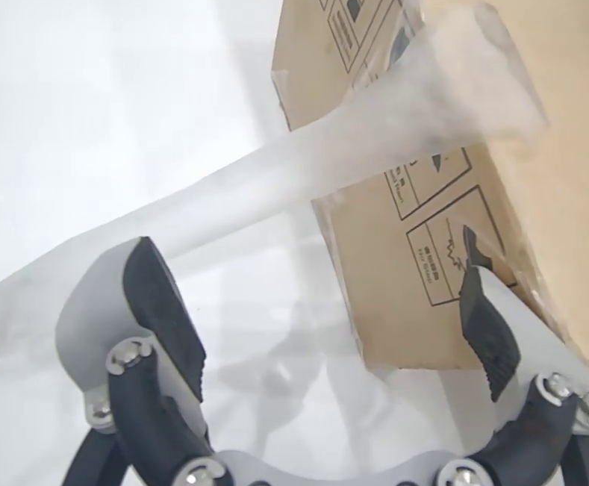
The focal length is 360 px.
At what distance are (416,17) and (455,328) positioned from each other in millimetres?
113

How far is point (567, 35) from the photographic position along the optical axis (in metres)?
0.126

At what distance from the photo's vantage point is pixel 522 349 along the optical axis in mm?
82

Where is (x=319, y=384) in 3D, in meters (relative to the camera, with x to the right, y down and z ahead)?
(0.016, 0.090, 0.226)

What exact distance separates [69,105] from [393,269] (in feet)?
0.784

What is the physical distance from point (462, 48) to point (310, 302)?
17.5 cm

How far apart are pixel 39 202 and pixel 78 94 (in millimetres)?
81

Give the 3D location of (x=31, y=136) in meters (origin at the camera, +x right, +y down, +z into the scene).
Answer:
(-0.168, -0.068, 0.239)

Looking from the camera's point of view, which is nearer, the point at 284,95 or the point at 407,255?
the point at 407,255

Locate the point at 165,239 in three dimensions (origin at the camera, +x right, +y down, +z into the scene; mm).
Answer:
(-51, -1, 147)

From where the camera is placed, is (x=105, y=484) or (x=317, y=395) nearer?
(x=105, y=484)

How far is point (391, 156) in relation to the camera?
0.113 metres

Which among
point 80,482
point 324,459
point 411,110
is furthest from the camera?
point 324,459

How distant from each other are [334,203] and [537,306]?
0.140m

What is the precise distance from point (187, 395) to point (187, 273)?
0.149 metres

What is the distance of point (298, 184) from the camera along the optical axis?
0.413ft

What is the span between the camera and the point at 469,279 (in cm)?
11.2

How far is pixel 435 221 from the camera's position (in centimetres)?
13.1

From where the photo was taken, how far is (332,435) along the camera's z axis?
0.217 metres

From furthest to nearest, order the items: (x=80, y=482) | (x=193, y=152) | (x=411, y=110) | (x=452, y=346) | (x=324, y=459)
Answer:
1. (x=193, y=152)
2. (x=324, y=459)
3. (x=452, y=346)
4. (x=411, y=110)
5. (x=80, y=482)

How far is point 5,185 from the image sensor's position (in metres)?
0.227

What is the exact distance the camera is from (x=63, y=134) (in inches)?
9.59
